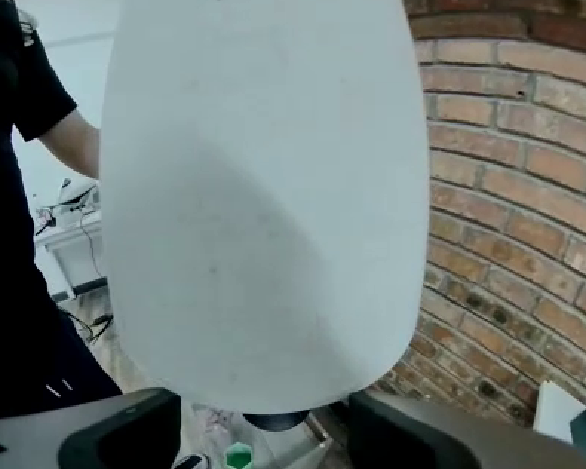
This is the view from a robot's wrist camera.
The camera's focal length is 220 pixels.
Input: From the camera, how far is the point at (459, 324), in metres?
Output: Looking through the camera, the point at (459, 324) is about 0.434 m away.
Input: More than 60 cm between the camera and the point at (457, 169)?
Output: no
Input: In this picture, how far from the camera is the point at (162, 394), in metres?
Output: The distance between the lens and the point at (162, 394) is 0.059 m.
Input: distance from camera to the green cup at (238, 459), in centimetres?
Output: Measured from the camera, the green cup at (238, 459) is 36.5 cm away.
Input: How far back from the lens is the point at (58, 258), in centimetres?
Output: The point at (58, 258) sits 134.0 cm from the camera.
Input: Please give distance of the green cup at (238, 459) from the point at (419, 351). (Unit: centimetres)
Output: Measured in 3D, the distance from the green cup at (238, 459) to the point at (419, 351) is 55.0 cm.
